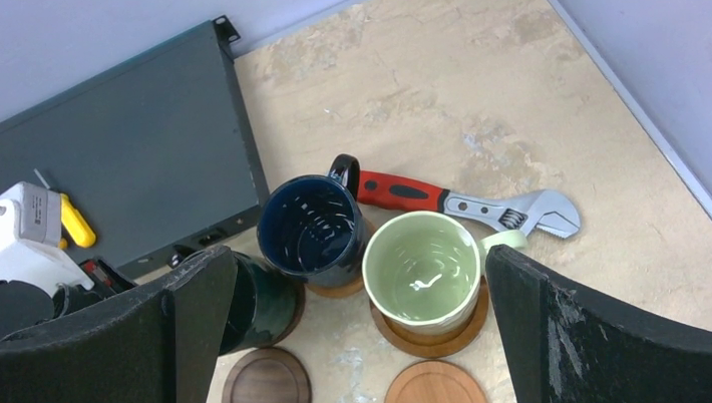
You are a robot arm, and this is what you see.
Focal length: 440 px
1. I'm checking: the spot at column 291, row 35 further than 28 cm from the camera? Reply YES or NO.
YES
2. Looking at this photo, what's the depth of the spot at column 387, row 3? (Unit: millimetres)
561 mm
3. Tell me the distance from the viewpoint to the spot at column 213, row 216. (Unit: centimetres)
45.2 cm
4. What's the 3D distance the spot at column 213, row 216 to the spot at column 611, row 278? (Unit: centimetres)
38.3 cm
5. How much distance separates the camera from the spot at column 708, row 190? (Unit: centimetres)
40.1 cm
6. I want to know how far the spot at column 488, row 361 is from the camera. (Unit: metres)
0.373 m
